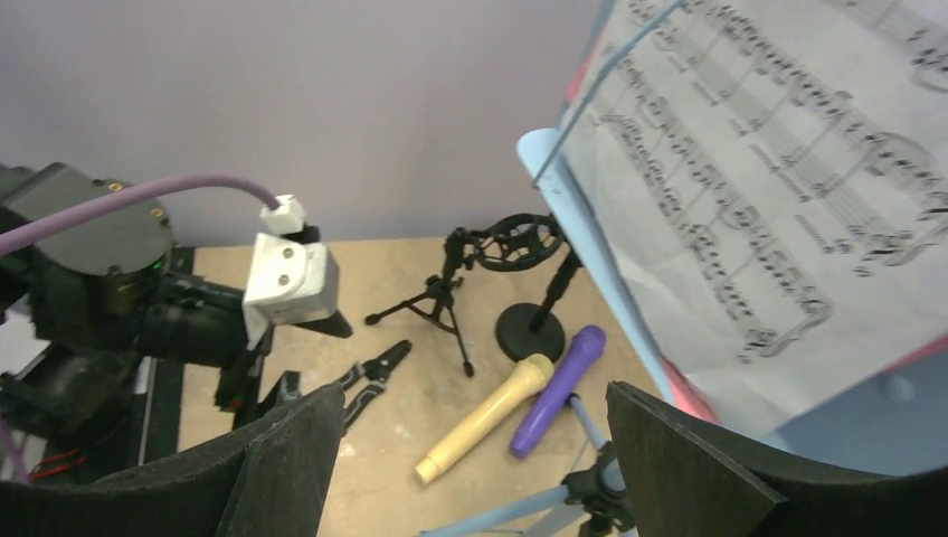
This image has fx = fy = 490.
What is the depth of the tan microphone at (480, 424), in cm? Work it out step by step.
Actual size ≈ 23.1 cm
Edges: (422, 483), (547, 358)
Size in pixels = √((547 − 422)² + (483 − 358)²) = 177 px
Distance = focal length × actual size / size in pixels = 490 × 23.1 / 177 = 63.9 cm
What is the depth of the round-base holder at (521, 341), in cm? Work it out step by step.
Actual size ≈ 10.7 cm
Edges: (495, 331), (563, 333)
Size in pixels = √((563 − 495)² + (333 − 331)²) = 68 px
Distance = focal length × actual size / size in pixels = 490 × 10.7 / 68 = 77.1 cm
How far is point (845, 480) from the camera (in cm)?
6.1
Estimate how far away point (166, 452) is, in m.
0.534
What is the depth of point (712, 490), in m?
0.081
